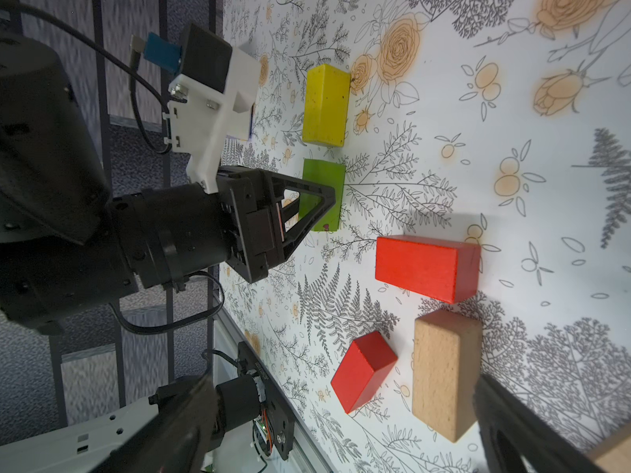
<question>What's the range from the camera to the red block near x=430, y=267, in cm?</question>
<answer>About 15.4 cm.</answer>
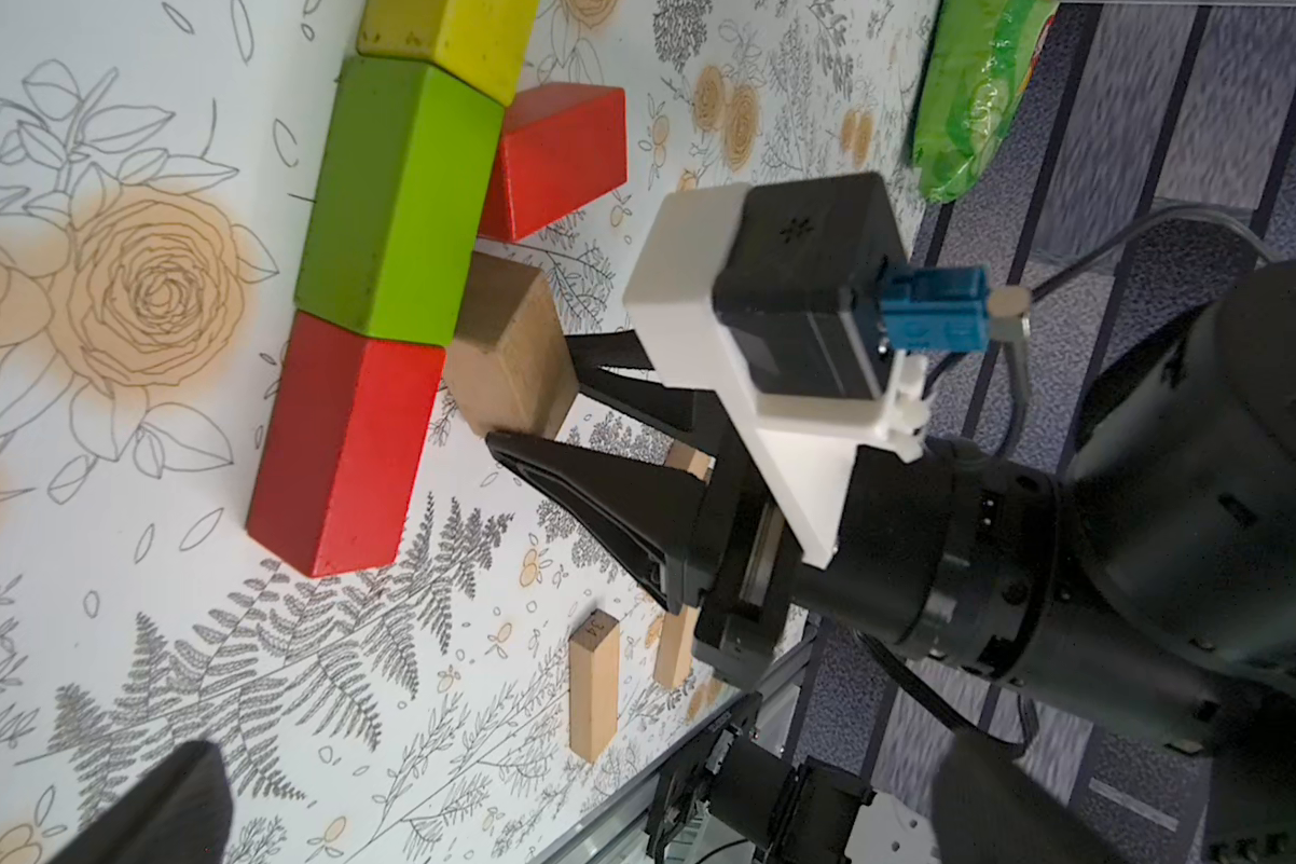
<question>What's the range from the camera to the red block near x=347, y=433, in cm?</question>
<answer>About 17.4 cm.</answer>
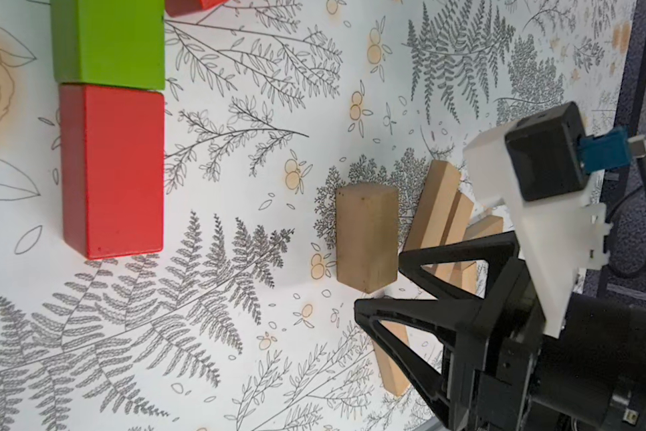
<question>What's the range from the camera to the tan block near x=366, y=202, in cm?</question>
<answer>About 26.5 cm.</answer>
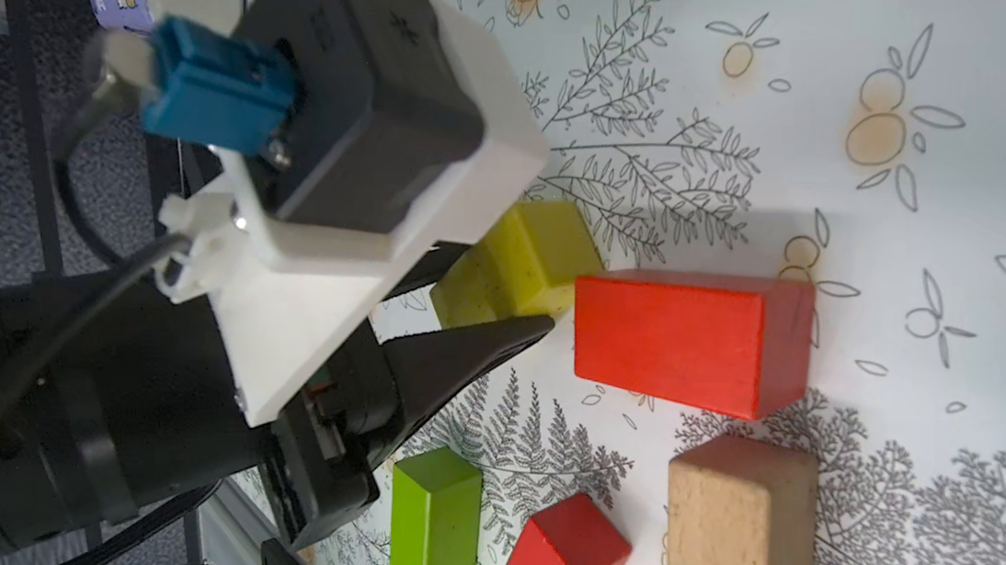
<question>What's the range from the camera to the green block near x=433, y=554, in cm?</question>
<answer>About 27.0 cm.</answer>
